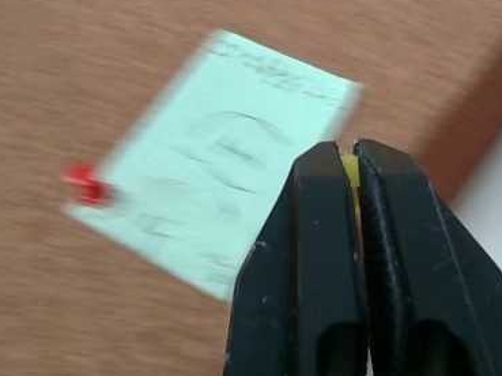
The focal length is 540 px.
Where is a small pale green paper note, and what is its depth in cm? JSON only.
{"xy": [197, 175], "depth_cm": 14.9}
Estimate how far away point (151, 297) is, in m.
0.130
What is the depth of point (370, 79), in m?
0.170
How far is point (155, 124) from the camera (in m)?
0.159
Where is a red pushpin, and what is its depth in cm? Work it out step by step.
Location: (91, 192)
Edges: (73, 167), (100, 204)
Span in pixels = √((100 − 73)² + (204 − 167)²) = 46 px
True span ≈ 1.2 cm
Depth = focal length × true span ÷ span in pixels = 540 × 1.2 ÷ 46 = 14.1 cm
